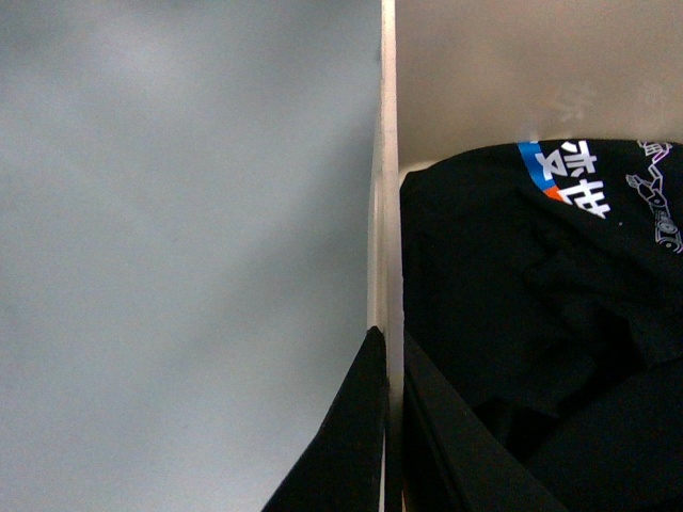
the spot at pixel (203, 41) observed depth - 16.8 inches.
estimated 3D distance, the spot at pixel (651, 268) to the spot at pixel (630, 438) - 4.1 inches.
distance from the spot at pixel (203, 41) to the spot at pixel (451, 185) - 11.9 inches.
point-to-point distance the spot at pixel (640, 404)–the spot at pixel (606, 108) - 7.0 inches.
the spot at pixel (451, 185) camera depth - 11.6 inches.
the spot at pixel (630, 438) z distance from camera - 9.4 inches.
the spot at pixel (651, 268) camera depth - 10.4 inches.
